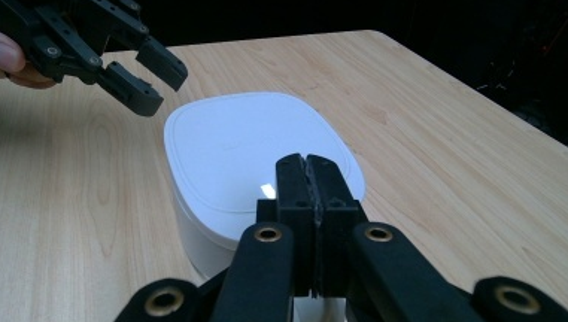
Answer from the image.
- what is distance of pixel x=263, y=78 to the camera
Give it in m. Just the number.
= 0.422
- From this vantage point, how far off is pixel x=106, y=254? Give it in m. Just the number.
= 0.218
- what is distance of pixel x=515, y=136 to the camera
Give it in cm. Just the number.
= 39.0
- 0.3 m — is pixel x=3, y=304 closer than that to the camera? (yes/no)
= Yes
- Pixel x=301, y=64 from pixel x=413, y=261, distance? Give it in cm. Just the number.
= 43.1
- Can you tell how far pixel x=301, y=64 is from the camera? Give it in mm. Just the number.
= 464
